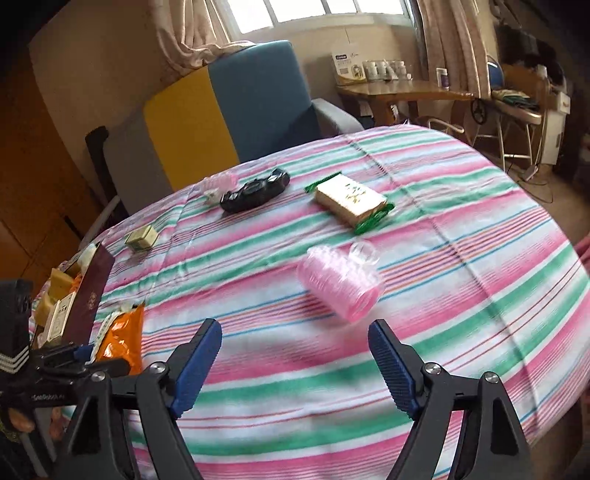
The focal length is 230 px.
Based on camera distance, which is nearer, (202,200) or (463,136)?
(202,200)

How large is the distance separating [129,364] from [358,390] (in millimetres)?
190

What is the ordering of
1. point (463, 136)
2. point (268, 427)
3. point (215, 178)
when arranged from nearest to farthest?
point (268, 427)
point (215, 178)
point (463, 136)

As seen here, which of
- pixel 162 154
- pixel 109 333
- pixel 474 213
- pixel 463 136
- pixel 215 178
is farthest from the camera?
pixel 162 154

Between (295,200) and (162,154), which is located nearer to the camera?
(295,200)

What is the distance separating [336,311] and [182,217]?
330mm

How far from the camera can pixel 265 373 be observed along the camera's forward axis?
0.15 metres

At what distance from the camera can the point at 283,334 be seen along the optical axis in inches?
6.83

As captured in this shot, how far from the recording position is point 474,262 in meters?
0.16

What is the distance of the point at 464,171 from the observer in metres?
0.24

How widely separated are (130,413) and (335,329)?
0.729ft

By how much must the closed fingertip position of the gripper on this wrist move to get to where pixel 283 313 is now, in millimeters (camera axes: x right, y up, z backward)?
(-11, -9, -59)

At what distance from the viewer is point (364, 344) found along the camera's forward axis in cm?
15.0

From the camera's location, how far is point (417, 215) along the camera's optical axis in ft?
0.71

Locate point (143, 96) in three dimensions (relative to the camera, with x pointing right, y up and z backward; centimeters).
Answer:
(-71.9, 77.3, -69.0)

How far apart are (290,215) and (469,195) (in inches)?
9.24

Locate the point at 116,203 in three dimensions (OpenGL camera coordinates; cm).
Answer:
(-97.7, 30.7, -93.5)

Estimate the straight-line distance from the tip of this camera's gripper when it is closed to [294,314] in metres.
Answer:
0.06

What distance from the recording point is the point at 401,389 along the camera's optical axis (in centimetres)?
7.0

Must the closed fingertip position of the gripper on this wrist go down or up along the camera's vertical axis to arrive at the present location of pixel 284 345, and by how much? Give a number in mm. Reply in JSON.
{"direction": "down", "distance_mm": 30}

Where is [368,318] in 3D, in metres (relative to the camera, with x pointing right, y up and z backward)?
(0.056, -0.045, -0.162)

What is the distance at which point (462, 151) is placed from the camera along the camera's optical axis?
28.2 centimetres

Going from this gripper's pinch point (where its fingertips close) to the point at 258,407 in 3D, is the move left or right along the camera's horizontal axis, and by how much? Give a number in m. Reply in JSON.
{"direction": "left", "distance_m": 0.027}

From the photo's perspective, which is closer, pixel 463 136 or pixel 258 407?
pixel 258 407

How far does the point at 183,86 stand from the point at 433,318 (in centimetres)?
113.5

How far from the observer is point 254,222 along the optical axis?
0.29m

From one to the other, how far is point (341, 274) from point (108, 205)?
50.56 inches
